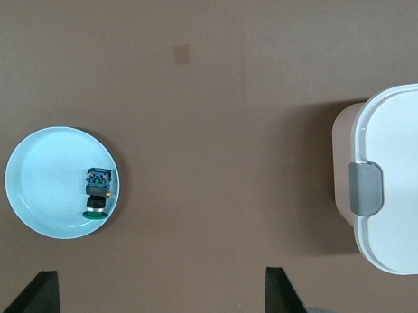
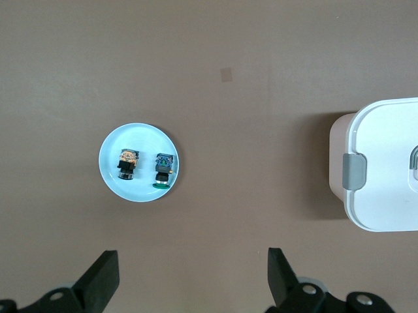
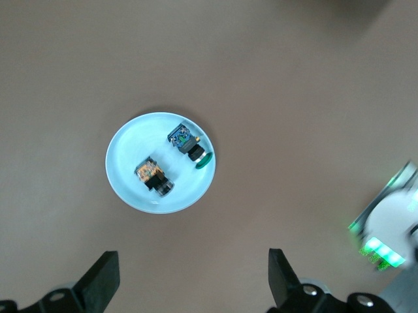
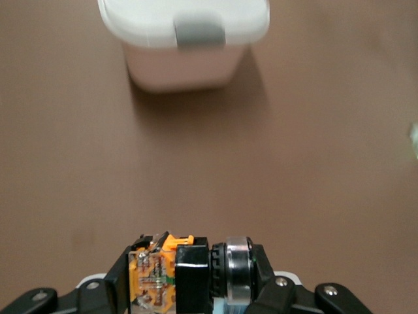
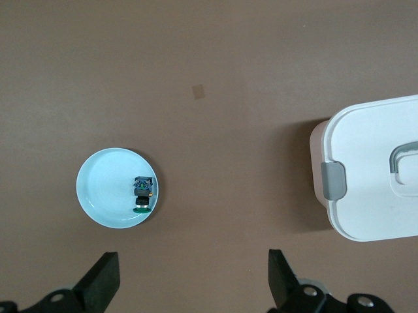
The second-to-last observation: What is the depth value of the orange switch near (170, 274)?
0.129 m
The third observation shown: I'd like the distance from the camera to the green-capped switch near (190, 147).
0.420 m
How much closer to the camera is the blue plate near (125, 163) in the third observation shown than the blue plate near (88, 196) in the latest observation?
0.143 m
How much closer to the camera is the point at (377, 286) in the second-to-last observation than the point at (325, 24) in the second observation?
0.141 m
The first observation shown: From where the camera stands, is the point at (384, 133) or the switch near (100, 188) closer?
The point at (384, 133)
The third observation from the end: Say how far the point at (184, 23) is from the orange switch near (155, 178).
0.251 m
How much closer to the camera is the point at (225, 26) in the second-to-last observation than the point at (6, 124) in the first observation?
0.207 m
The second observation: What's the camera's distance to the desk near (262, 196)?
0.605 m
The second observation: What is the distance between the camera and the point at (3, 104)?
0.583 m
